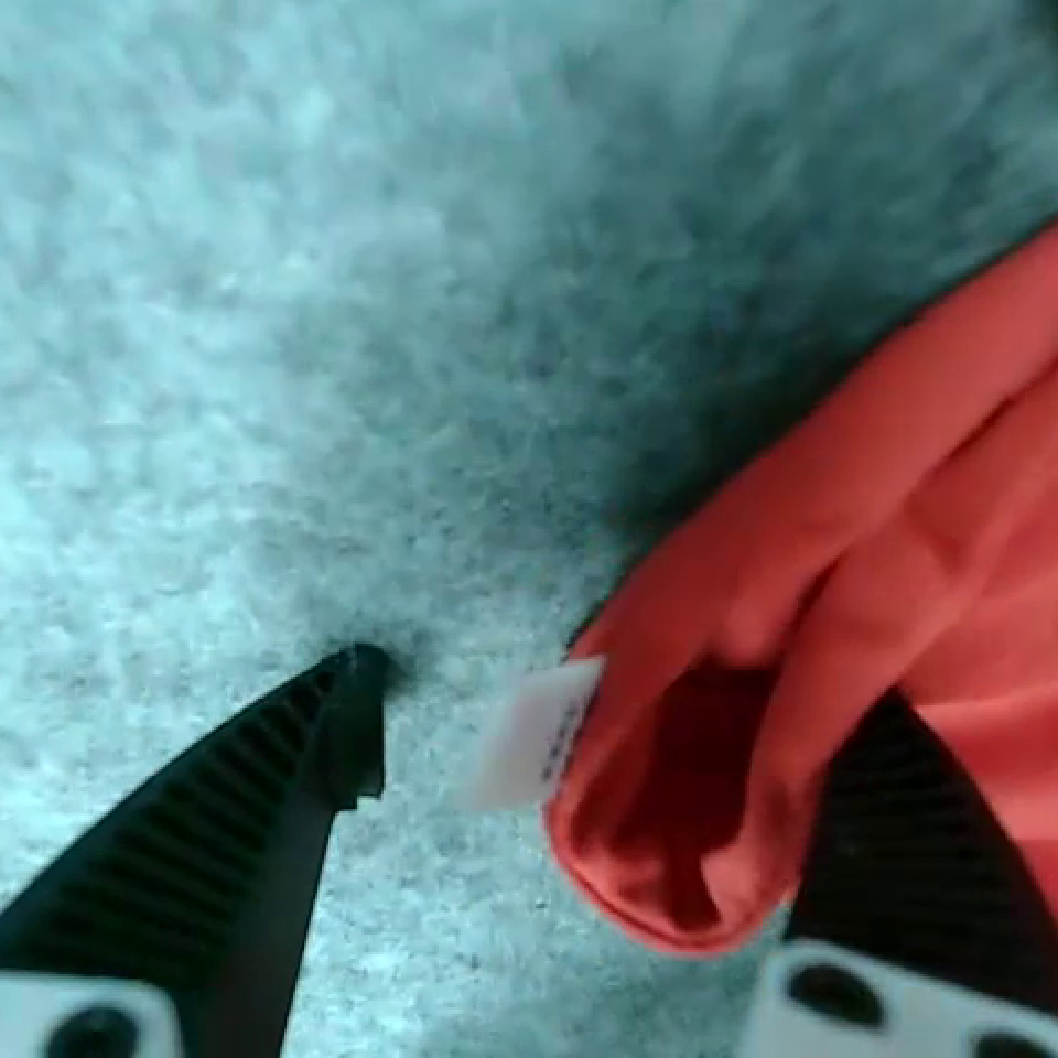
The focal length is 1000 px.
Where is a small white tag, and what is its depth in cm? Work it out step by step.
Location: (530, 732)
Edge pixels: (500, 717), (570, 749)
Span in the image = sqrt((570 - 500)**2 + (749 - 717)**2) = 77 px
True span ~ 1.1 cm
Distance = focal length * true span / span in the image = 1000 * 1.1 / 77 = 14.3 cm
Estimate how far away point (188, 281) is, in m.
0.102
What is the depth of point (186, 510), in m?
0.119
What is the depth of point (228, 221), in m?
0.099
